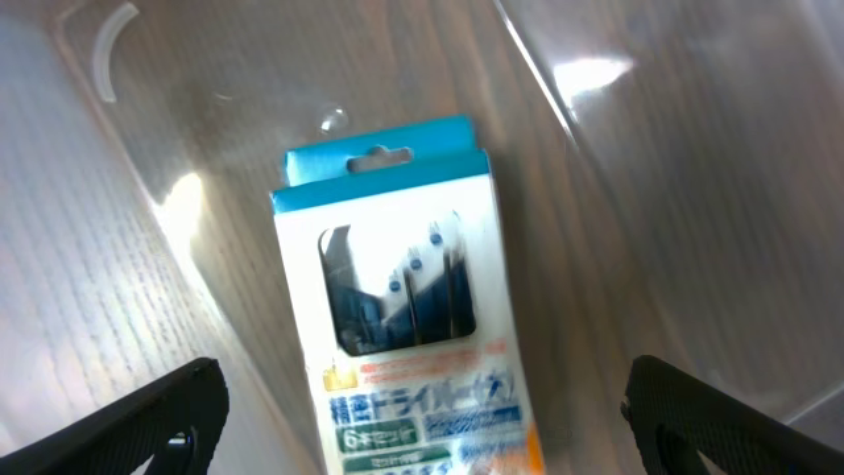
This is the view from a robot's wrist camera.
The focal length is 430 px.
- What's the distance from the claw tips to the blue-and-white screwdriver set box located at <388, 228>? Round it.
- approximately 0.06 m
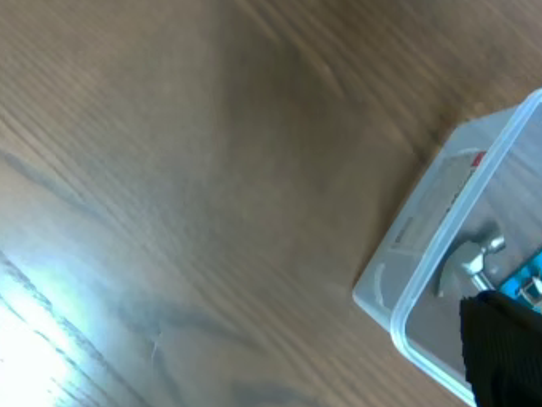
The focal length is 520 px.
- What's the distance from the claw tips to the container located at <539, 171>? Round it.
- approximately 0.40 m
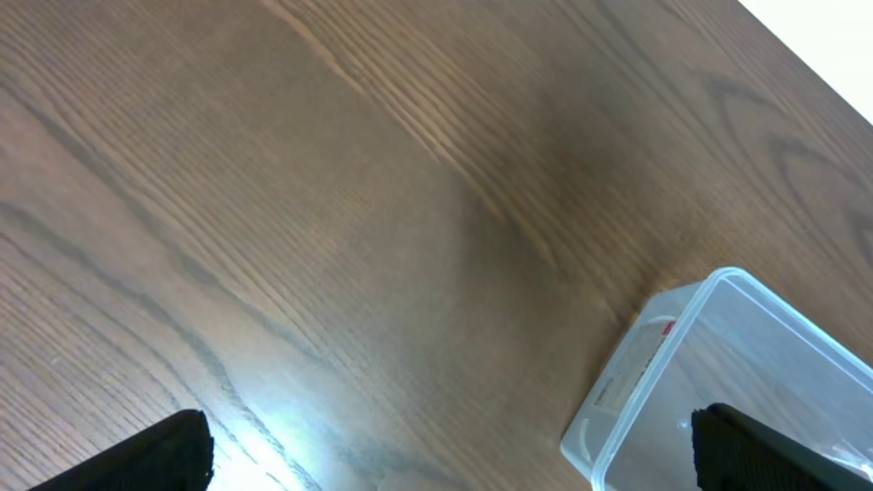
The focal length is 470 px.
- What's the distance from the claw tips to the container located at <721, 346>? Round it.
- approximately 0.40 m
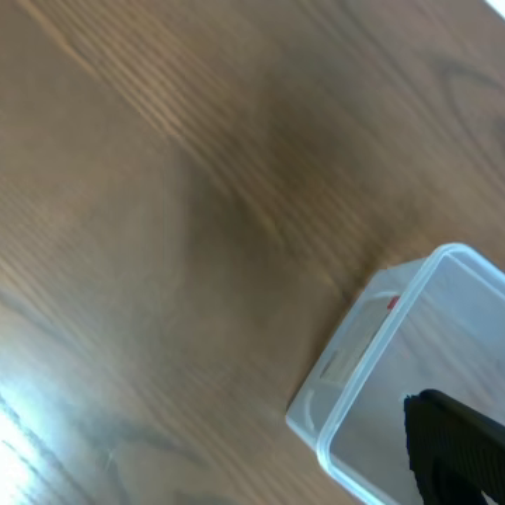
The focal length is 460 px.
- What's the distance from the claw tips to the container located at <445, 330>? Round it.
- approximately 0.40 m
